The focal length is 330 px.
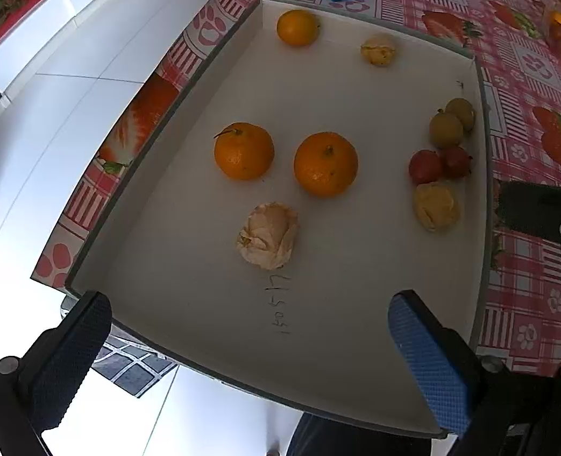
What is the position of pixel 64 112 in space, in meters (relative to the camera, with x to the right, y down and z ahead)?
(-0.782, -0.412, 0.964)

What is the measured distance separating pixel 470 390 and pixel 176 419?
30.37 inches

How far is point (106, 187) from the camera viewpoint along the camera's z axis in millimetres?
191

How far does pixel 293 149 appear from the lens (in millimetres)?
219

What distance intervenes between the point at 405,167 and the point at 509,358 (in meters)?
0.15

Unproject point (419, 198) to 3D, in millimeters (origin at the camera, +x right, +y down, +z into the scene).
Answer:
(85, -16, 188)

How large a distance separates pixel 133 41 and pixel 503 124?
1376 millimetres

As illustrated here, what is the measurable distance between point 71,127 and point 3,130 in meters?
0.39

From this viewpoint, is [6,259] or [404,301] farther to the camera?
[6,259]

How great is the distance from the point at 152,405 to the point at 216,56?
2.461ft

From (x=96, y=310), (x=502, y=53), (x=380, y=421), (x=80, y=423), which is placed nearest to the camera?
(x=96, y=310)

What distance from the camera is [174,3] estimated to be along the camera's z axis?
1.24 meters

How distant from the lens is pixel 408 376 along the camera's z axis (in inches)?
6.40

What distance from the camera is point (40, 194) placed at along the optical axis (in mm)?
836

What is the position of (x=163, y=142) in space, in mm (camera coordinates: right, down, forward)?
(-75, -54, 197)

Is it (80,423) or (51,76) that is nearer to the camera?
(80,423)

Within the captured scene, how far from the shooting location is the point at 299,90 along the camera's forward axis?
24.2 cm

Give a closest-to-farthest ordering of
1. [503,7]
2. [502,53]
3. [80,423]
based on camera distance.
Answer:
[502,53] → [503,7] → [80,423]

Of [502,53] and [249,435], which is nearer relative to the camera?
[502,53]

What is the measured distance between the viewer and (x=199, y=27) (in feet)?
0.81

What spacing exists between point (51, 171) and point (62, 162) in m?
0.05

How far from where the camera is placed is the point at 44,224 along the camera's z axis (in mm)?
801

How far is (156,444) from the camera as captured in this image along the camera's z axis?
24.55 inches
